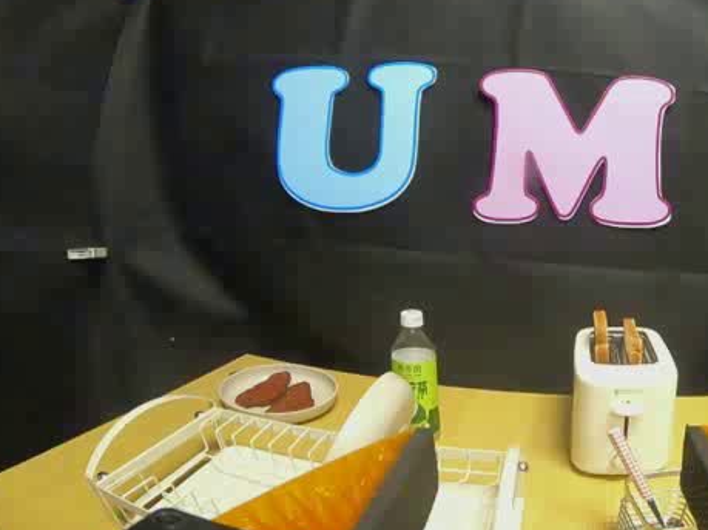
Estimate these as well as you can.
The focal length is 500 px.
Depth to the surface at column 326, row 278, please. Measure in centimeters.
About 98.0 centimeters from the camera.
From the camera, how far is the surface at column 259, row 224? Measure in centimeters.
It's 101.3 centimeters away.
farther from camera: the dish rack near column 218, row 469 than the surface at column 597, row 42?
No
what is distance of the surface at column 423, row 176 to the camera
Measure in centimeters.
Around 87.1 centimeters.
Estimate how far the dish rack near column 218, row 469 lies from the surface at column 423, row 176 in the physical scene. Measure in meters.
approx 0.632 meters
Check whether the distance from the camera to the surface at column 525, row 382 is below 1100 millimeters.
Yes
